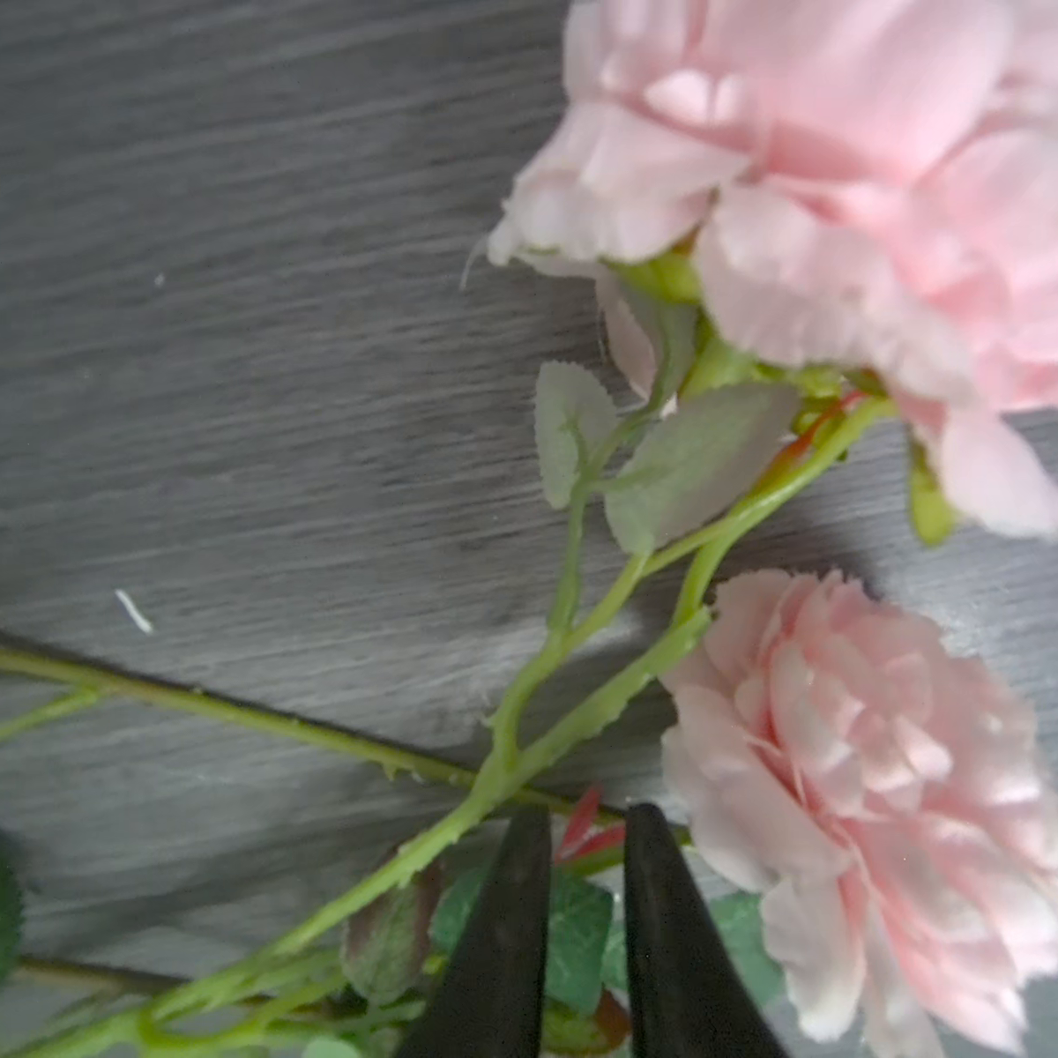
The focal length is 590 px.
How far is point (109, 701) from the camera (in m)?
0.127
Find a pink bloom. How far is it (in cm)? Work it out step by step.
Pixel: (853, 762)
Opposite edges: (748, 889), (1034, 720)
Span in pixels = sqrt((1034 - 748)^2 + (889 - 720)^2) = 332 px
Physical span ≈ 4.8 cm
Distance from the camera = focal length * physical span / span in pixels = 590 * 4.8 / 332 = 8.5 cm
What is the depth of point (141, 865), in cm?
13.9
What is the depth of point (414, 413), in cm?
11.3
